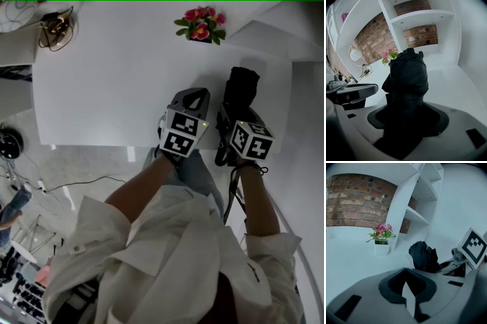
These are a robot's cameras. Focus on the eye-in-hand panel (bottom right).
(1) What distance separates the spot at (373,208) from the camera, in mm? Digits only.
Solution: 319
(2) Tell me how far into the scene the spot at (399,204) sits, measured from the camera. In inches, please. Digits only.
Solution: 8.8
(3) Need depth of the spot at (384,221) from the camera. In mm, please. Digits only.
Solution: 442
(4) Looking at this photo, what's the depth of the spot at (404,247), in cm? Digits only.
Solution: 40.8
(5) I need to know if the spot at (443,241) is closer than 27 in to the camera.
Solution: Yep
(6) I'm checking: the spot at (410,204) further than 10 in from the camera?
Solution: Yep
